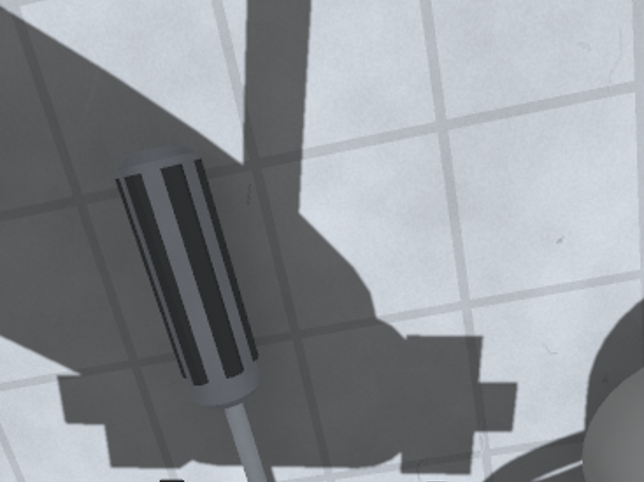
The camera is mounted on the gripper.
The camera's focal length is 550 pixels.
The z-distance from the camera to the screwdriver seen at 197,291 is 140 millimeters.
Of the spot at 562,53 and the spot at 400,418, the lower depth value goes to the spot at 562,53.
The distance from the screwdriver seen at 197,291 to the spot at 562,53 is 111 millimeters.
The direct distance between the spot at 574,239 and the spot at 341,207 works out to 66 millimeters.
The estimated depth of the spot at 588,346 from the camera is 159 millimeters.
